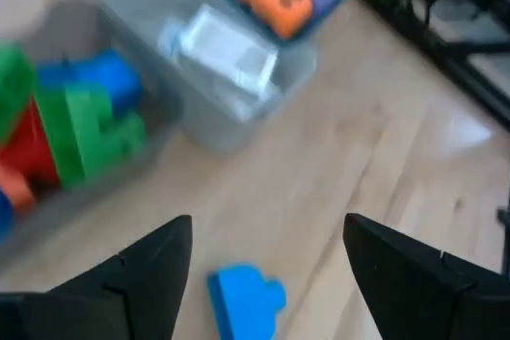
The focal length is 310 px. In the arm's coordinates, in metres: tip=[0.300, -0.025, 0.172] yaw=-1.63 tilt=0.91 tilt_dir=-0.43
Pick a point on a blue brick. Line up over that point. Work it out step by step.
Blue brick: at (245, 300)
Spot straight below the gripper: (158, 285)
Offset right in the picture ~ 0.063 m
Offset up in the picture ~ -0.011 m
Picture right, in the arm's axes = (cos(yaw), sin(yaw)) = (cos(-1.63), sin(-1.63)) = (-0.059, -0.998)
Picture up, in the arm's axes = (-sin(yaw), cos(yaw)) = (0.998, -0.059)
Move = offset right * picture right + offset up * picture up = 0.063 * (-0.059, -0.998) + (-0.011) * (0.998, -0.059) = (-0.015, -0.062) m
Target = tip + move = (0.300, -0.025) + (-0.015, -0.062) = (0.285, -0.087) m
Distance to move = sqrt((-0.015)**2 + (-0.062)**2) = 0.064 m
Lined up to begin with (within 0.02 m)? 0.064 >= 0.02, so no
